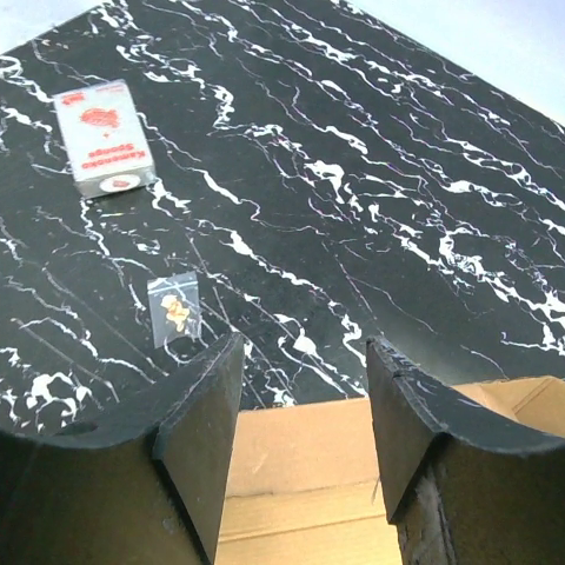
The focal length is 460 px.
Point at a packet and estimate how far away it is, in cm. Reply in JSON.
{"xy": [102, 138], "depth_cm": 41.4}
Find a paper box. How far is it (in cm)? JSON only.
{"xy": [297, 483], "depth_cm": 23.5}
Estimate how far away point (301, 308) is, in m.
0.392
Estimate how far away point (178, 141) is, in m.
0.459
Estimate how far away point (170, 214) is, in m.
0.418
